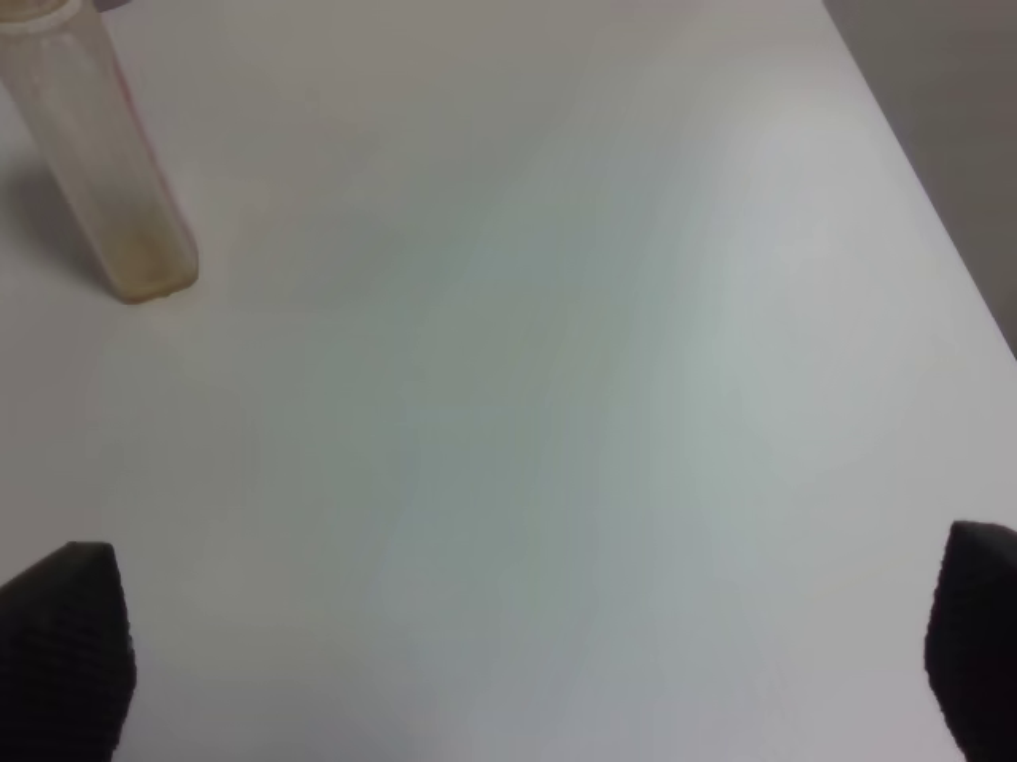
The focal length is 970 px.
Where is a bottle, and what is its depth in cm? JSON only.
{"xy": [61, 75], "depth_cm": 36.2}
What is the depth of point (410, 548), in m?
0.375
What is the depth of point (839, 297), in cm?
45.8
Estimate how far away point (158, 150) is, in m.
0.523
